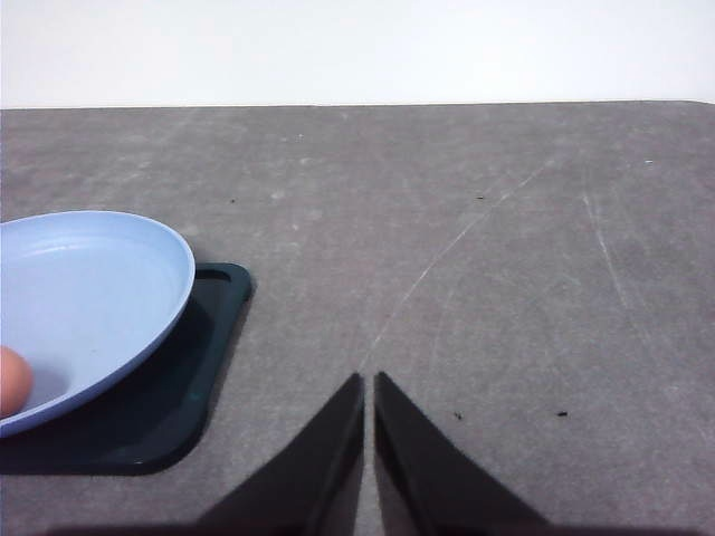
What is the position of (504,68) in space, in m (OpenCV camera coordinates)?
(0.184, -0.266, 0.682)

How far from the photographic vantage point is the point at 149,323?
12.09 inches

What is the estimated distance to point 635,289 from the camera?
1.141 ft

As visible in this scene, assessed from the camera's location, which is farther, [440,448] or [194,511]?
[194,511]

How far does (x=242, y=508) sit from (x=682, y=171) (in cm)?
56.9

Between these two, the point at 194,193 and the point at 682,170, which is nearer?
the point at 194,193

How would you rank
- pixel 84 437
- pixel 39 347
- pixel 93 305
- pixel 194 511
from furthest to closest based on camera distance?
1. pixel 93 305
2. pixel 39 347
3. pixel 84 437
4. pixel 194 511

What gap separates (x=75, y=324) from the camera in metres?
0.312

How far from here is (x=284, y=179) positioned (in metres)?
0.506

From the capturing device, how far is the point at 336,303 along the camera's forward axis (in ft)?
1.112

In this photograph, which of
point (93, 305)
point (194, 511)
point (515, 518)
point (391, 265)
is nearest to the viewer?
point (515, 518)

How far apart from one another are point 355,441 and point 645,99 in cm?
77.0

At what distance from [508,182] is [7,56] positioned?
2.227 ft

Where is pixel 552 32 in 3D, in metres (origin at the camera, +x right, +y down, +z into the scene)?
(0.239, -0.302, 0.656)

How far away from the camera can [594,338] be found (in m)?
0.307

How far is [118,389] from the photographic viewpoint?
270mm

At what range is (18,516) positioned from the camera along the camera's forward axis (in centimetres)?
21.7

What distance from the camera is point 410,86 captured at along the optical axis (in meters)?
0.697

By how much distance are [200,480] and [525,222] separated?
0.317 m

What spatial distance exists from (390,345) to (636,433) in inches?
5.30

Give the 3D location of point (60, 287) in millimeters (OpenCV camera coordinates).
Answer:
(-204, 14, 339)

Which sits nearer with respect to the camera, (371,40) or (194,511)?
(194,511)

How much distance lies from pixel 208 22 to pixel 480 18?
34.9 cm
